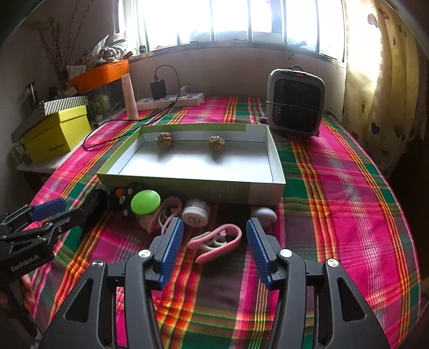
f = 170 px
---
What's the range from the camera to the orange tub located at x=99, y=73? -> 15.1 in.
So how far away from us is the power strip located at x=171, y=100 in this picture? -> 18.4 in.
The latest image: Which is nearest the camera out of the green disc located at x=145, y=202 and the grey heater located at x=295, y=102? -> The green disc.
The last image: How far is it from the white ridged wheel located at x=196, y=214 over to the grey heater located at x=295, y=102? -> 10.5 in.
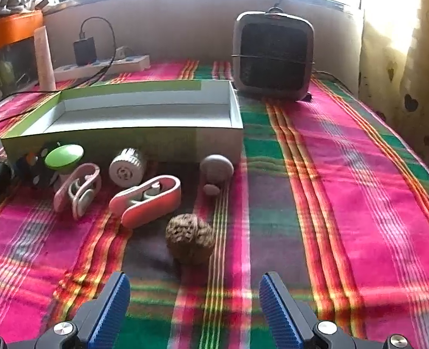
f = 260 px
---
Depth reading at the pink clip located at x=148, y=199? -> 6.4 in.
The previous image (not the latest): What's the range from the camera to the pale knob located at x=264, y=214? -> 5.9 in.
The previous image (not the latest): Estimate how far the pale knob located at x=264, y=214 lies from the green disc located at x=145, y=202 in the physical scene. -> 4.7 in.
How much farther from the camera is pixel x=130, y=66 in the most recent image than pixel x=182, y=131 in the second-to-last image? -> 8.7 in.
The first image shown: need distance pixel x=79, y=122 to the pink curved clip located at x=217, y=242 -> 21.6 in.
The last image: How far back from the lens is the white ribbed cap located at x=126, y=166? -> 7.3 in.
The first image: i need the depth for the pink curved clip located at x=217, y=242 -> 5.7 in.
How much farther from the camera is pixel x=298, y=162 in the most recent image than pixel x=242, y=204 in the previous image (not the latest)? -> 2.1 in.
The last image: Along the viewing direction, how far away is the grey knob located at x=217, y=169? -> 7.6 in.
